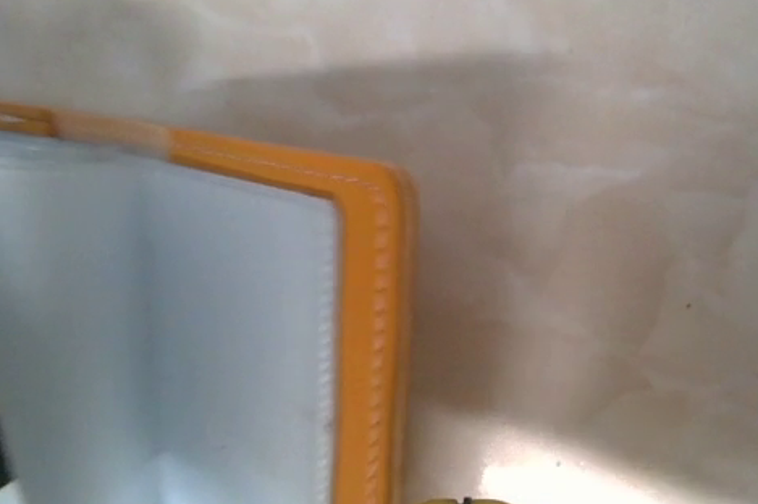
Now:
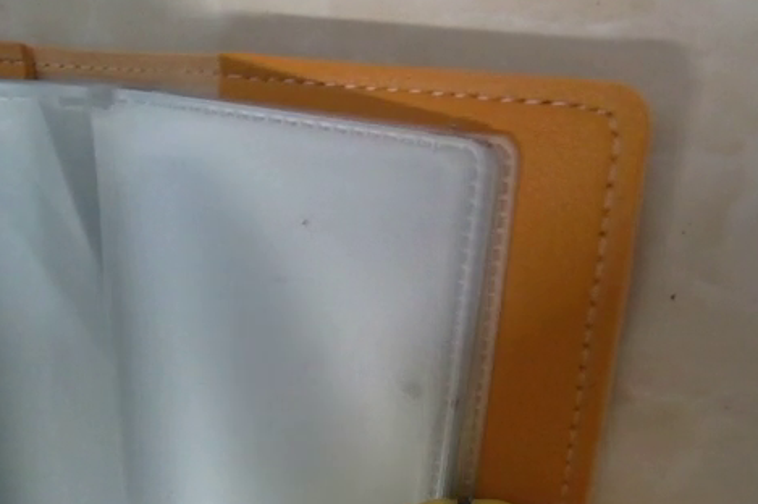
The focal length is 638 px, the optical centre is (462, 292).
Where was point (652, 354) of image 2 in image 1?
[668, 351]
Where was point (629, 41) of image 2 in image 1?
[662, 105]
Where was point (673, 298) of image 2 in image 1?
[687, 306]
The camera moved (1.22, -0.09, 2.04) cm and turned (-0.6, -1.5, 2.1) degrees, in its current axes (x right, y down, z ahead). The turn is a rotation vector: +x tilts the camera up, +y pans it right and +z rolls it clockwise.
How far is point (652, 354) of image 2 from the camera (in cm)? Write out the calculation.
Same point in image 1: (668, 351)
Lens distortion: small
Without the rotation = (668, 351) rotated by (0.6, 1.5, -2.1) degrees = (688, 337)
Parallax in x = 688 - 652 = 36 px
Pixels from centre = 688 - 462 = 226 px
Depth = (focal length * move right - pixels from centre * move ahead) / parallax = (638 * 1.22 - 226 * 2.04) / 36 = (778.36 - 461.04) / 36 = 317.32 / 36 = 8.8 cm
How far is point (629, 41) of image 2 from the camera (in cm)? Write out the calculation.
Same point in image 1: (662, 105)
Lens distortion: small
Without the rotation = (662, 105) rotated by (0.6, 1.5, -2.1) degrees = (674, 88)
Parallax in y = 88 - 41 = 47 px
Pixels from centre = 88 - 292 = -204 px
Depth = (focal length * move down - pixels from centre * move ahead) / parallax = (638 * (-0.09) - (-204) * 2.04) / 47 = (-57.42 - (-416.16)) / 47 = 358.74 / 47 = 7.6 cm
